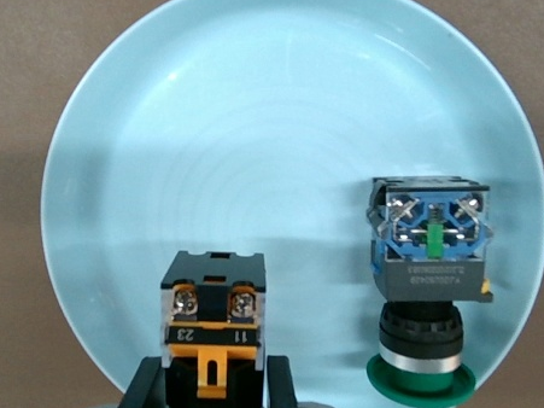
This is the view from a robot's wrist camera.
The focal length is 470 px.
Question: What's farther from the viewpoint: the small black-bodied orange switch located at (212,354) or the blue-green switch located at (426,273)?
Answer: the blue-green switch

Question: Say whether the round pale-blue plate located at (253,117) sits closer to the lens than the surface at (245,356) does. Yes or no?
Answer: no

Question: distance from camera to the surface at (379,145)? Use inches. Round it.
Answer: 7 inches

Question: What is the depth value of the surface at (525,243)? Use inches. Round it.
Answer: 7 inches

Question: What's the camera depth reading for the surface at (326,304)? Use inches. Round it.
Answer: 8 inches

